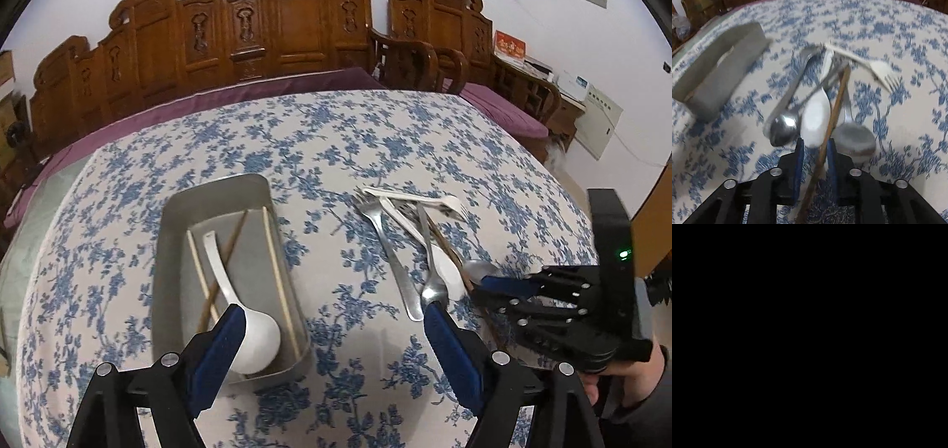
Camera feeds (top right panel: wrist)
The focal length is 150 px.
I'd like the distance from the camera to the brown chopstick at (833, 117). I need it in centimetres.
15.5cm
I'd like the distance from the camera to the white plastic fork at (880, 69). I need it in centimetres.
16.4cm
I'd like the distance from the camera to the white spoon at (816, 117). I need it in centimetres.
15.1cm
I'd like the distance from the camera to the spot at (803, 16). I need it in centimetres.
35.0cm
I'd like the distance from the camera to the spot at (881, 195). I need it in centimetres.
6.1cm
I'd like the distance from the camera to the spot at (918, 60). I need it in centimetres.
18.7cm
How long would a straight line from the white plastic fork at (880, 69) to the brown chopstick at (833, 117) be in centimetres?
8.3cm
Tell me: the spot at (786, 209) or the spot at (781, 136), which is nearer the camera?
The spot at (786, 209)
